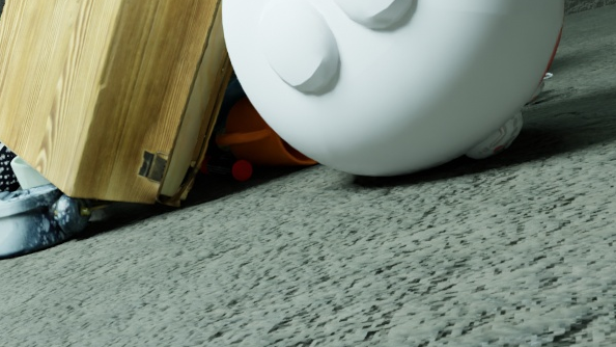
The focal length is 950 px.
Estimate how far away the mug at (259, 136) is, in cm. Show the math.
Opposite edges: (239, 99), (312, 165)
Real span ≈ 10.0 cm
Span in pixels = √((312 − 239)² + (165 − 99)²) = 98 px
Distance = focal length × real span ÷ span in pixels = 950 × 10.0 ÷ 98 = 96.9 cm
